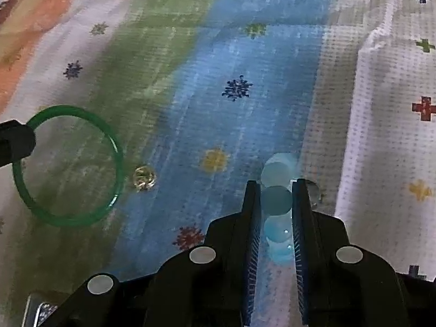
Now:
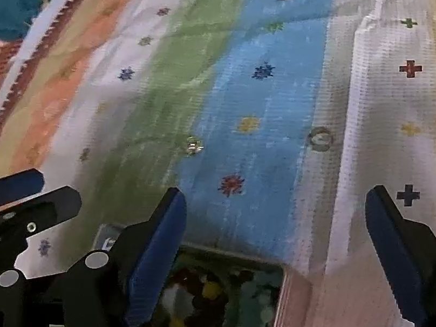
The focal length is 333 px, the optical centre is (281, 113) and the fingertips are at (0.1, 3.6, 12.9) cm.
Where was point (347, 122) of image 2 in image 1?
[342, 175]
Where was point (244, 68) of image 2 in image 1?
[213, 81]
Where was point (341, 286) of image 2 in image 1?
out of view
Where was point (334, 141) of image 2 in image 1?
[323, 198]
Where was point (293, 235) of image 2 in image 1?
[266, 312]
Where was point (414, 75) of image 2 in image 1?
[429, 118]
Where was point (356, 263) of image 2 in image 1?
out of view
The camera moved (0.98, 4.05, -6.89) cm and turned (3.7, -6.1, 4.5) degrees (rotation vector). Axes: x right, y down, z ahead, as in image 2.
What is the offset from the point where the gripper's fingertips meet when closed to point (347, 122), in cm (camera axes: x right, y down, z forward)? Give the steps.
In image 1: (342, 175)
Lens distortion: small
With the camera's turn undone = (342, 175) rotated by (-3.7, 6.1, -4.5) degrees = (386, 193)
Disparity in y = 193 − 122 = 71 px
Pixels from centre = 193 − 113 = 80 px
Depth = (focal length × move down − pixels from centre × move ahead) ÷ disparity = (333 × 4.05 − 80 × (-6.89)) ÷ 71 = (1348.65 − (-551.2)) ÷ 71 = 1899.85 ÷ 71 = 26.8 cm
Right of the camera = (x − centre x) × depth ÷ focal length = (347 − 281) × 26.8 ÷ 333 = 5.3 cm
Down from the camera = (y − centre y) × depth ÷ focal length = (122 − 113) × 26.8 ÷ 333 = 0.7 cm
Offset = (right, down, depth) − fingertips = (5.3, 0.7, 26.8) − (0.1, 3.6, 12.9) = (5.2, -2.9, 13.9) cm
Between the fingers? no
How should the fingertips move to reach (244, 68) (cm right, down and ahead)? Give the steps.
In image 1: (213, 81)
Lens distortion: small
With the camera's turn undone = (213, 81) rotated by (-3.7, 6.1, -4.5) degrees = (248, 107)
Disparity in y = 107 − 68 = 39 px
Pixels from centre = 107 − 113 = -6 px
Depth = (focal length × move down − pixels from centre × move ahead) ÷ disparity = (333 × 4.05 − (-6) × (-6.89)) ÷ 39 = (1348.65 − 41.34) ÷ 39 = 1307.31 ÷ 39 = 33.5 cm
Right of the camera = (x − centre x) × depth ÷ focal length = (244 − 281) × 33.5 ÷ 333 = -3.7 cm
Down from the camera = (y − centre y) × depth ÷ focal length = (68 − 113) × 33.5 ÷ 333 = -4.5 cm
Offset = (right, down, depth) − fingertips = (-3.7, -4.5, 33.5) − (0.1, 3.6, 12.9) = (-3.8, -8.1, 20.6) cm
Between the fingers? no
